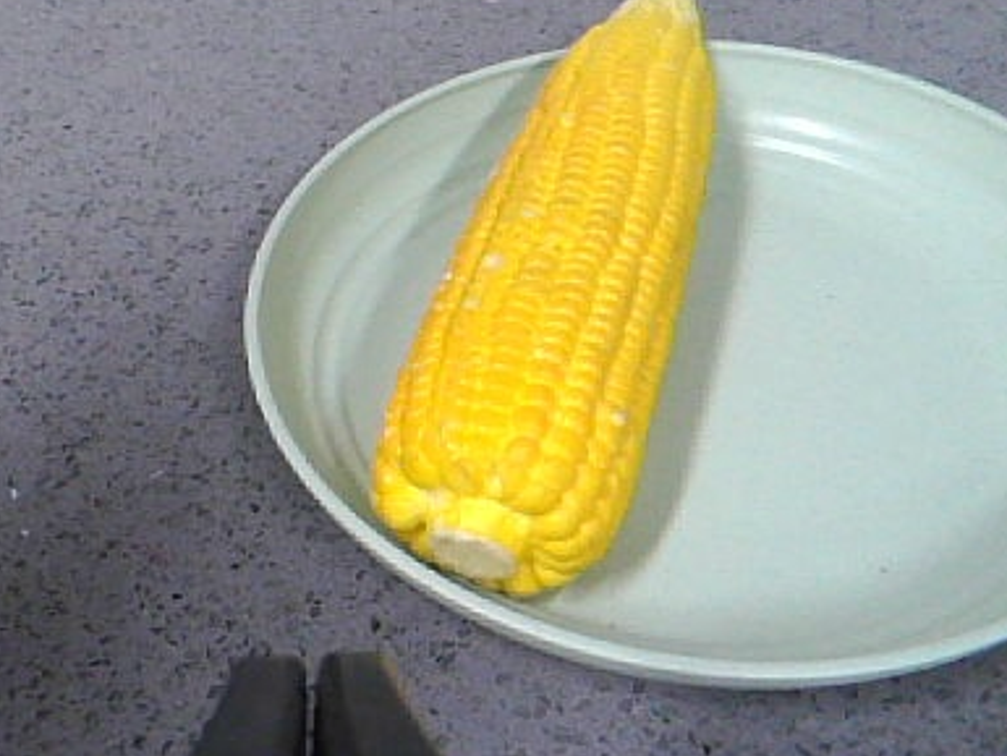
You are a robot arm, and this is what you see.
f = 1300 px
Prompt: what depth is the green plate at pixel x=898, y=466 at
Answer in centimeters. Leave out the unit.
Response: 27.8

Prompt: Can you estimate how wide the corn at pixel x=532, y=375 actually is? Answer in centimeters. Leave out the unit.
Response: 4.8

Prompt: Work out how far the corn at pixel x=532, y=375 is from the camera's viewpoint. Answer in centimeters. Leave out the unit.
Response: 25.0

